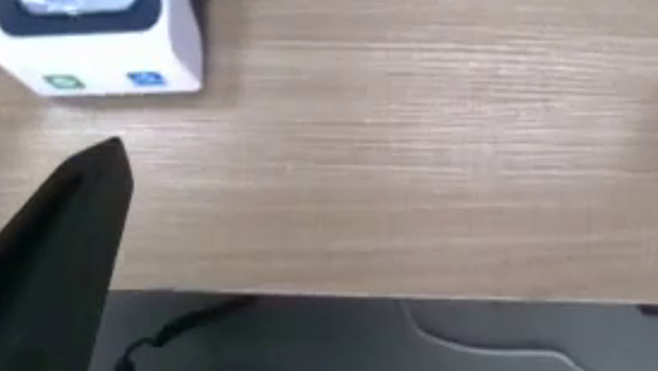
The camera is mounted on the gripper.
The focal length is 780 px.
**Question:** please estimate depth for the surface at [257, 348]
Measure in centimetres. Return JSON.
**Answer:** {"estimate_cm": 118.7}

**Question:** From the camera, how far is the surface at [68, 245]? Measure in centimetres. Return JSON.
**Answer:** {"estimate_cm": 10.1}

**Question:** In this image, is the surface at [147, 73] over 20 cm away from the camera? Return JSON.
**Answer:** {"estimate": true}

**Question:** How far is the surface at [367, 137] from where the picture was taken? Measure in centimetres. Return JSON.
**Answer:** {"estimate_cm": 42.3}

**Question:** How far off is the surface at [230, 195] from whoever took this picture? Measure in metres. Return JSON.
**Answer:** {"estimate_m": 0.428}

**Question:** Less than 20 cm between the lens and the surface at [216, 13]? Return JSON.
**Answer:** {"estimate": false}

